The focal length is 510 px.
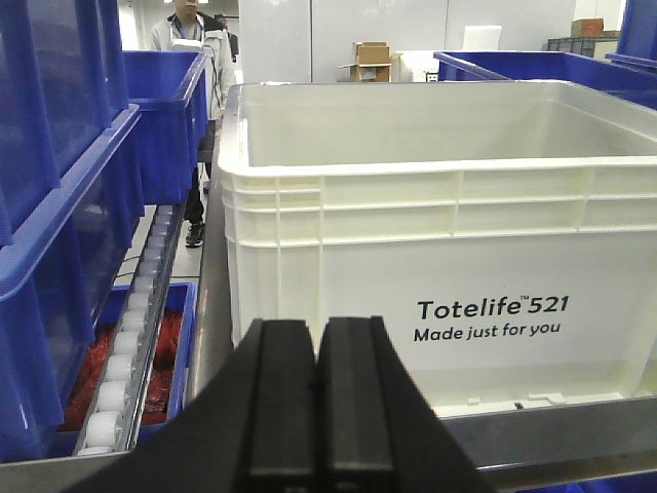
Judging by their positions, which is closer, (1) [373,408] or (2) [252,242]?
(1) [373,408]

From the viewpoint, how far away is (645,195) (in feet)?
1.097

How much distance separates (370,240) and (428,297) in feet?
0.227

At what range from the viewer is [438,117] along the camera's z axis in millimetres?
583

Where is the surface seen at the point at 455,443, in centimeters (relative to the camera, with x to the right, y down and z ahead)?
(2.1, 3.3, 7.5)

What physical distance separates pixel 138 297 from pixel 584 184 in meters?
0.470

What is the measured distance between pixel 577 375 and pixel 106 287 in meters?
0.471

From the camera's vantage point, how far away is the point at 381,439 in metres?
0.076

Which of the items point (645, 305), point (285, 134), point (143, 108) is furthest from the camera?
point (143, 108)

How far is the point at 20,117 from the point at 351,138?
0.335 metres

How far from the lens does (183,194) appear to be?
2.643 ft

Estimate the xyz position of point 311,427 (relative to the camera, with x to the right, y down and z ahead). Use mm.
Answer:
(-1, 32, 81)

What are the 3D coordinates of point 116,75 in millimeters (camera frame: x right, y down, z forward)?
(-246, -185, 621)

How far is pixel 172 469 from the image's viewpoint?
6.6 centimetres

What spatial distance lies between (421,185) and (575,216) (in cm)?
11.3

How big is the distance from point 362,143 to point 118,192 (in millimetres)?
299

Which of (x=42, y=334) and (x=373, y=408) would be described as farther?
(x=42, y=334)

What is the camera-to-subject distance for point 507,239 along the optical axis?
0.342 metres

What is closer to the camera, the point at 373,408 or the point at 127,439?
the point at 373,408

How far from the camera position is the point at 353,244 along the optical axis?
12.98 inches

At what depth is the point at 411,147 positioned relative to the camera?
0.592 m

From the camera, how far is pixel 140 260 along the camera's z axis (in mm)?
660

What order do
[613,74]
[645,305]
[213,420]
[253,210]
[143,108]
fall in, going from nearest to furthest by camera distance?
1. [213,420]
2. [253,210]
3. [645,305]
4. [143,108]
5. [613,74]
